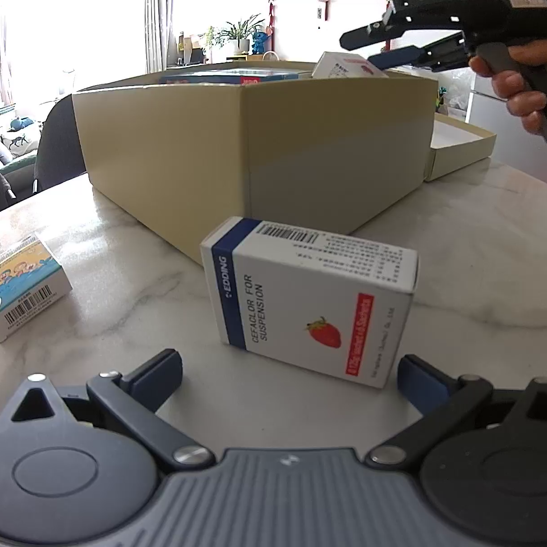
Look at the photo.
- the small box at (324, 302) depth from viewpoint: 12.3 centimeters
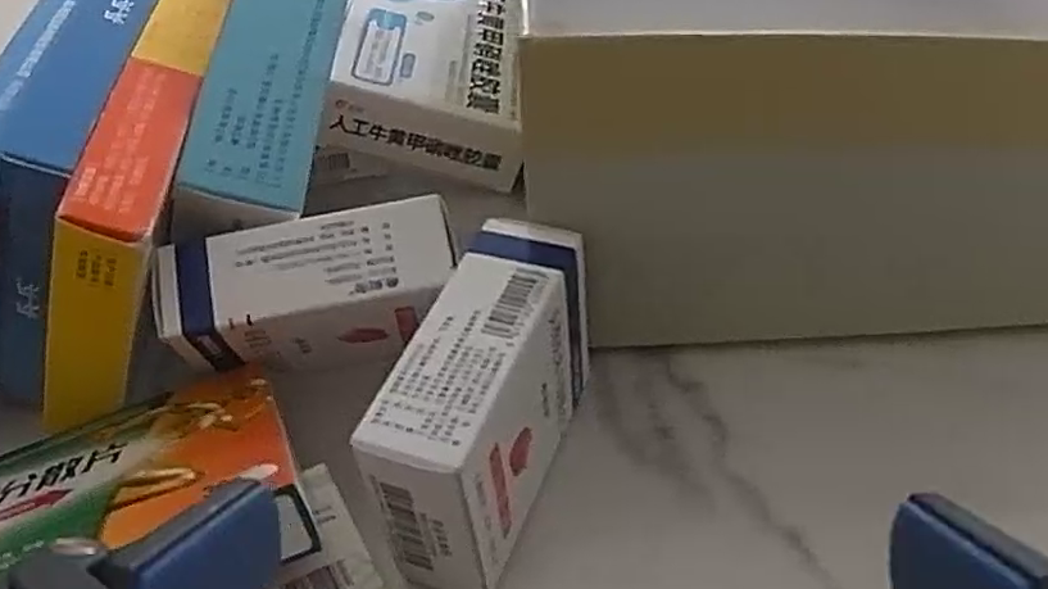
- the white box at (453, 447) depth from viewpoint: 21.2 centimeters
